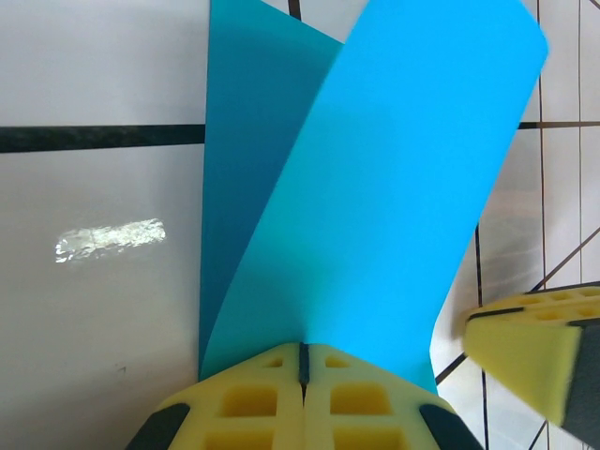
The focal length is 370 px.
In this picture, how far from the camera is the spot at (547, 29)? About 9.0 in.
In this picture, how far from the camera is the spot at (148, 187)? About 2.8 in.
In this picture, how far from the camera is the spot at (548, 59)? About 9.2 in.
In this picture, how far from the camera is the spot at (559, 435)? About 11.0 in.
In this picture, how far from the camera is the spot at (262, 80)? About 3.4 in.
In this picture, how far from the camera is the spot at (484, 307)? About 6.3 in.
